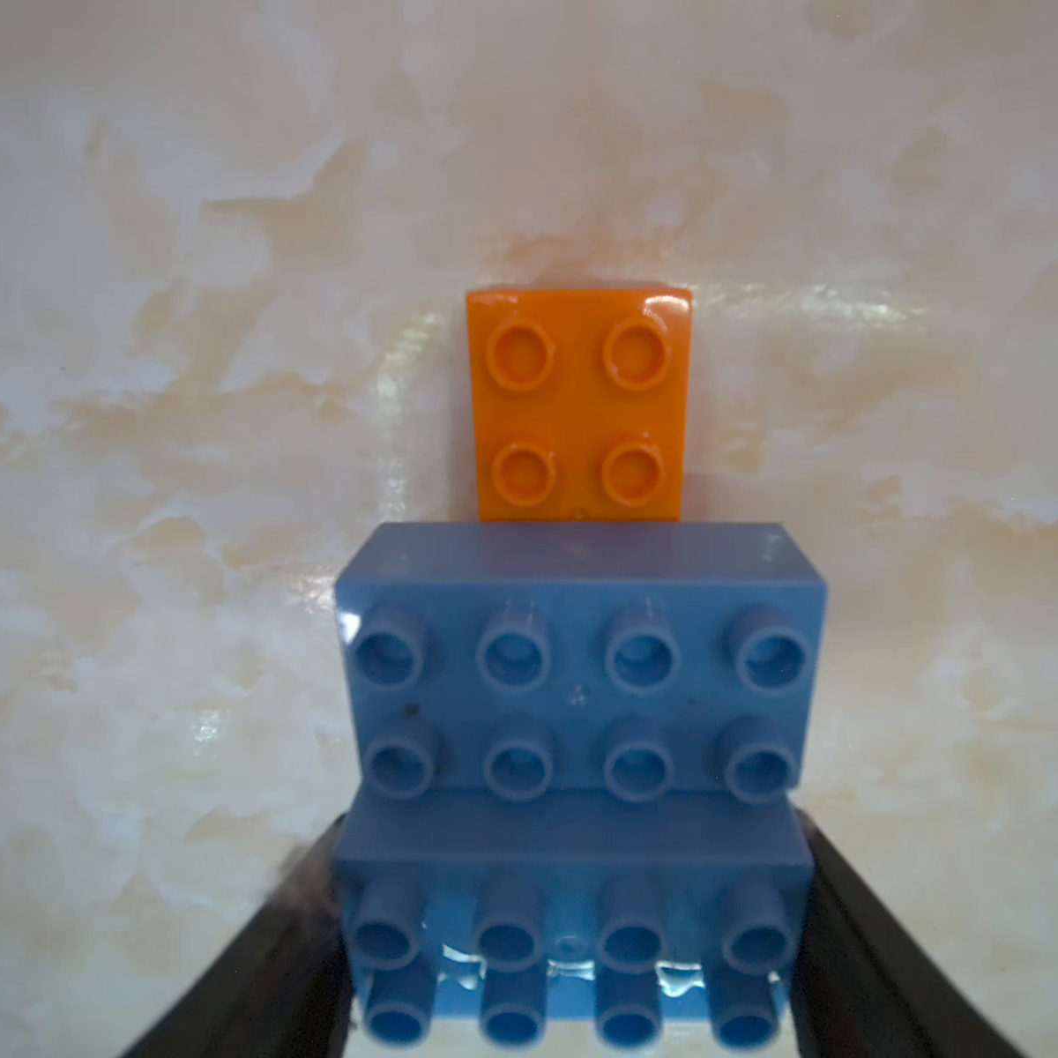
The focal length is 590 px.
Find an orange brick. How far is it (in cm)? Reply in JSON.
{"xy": [580, 358], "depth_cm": 8.3}
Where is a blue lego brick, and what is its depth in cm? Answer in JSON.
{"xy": [562, 905], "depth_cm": 7.9}
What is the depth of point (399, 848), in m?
0.077
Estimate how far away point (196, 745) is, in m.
0.133
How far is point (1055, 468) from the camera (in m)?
0.110
